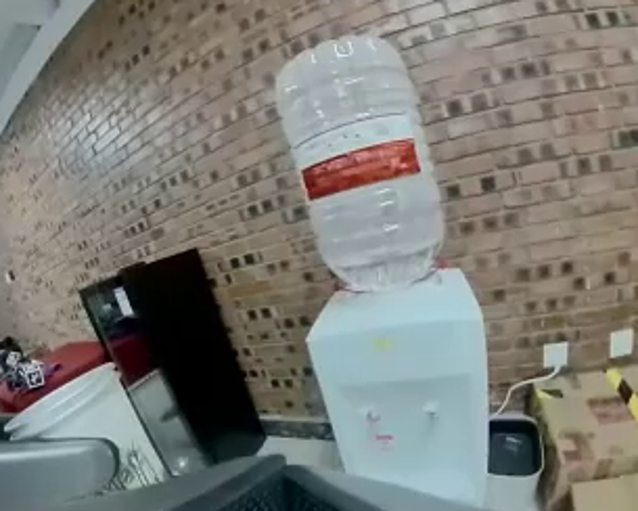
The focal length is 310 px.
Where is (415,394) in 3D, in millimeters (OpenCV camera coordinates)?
(169, 232, 497)

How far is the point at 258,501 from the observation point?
0.075 meters

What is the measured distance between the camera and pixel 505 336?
97.7cm

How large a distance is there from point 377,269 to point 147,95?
1280 mm

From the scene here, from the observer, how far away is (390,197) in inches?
19.20

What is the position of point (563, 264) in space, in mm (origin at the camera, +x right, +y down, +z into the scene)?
(759, 7, 867)

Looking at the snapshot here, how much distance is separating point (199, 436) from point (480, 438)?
1.006 metres

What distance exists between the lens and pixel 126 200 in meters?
1.389

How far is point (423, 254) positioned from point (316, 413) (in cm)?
106.8

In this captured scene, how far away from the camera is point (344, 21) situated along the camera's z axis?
90.3cm

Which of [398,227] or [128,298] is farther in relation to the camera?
[128,298]

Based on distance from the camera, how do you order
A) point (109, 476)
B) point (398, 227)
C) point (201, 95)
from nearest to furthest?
point (109, 476) → point (398, 227) → point (201, 95)

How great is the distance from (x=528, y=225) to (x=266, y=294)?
3.123ft

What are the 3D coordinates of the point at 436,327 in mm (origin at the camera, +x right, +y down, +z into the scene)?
(179, 106, 460)

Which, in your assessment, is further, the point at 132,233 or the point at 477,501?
the point at 132,233

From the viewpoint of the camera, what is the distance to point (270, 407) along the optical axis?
4.588 feet

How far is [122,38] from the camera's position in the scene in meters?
1.167

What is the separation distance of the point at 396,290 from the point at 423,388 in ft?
0.588

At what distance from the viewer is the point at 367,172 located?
478mm

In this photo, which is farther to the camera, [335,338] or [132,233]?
[132,233]

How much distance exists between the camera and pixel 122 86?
4.039 ft

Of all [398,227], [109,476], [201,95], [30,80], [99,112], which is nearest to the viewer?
[109,476]

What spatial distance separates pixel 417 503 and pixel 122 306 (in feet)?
3.843
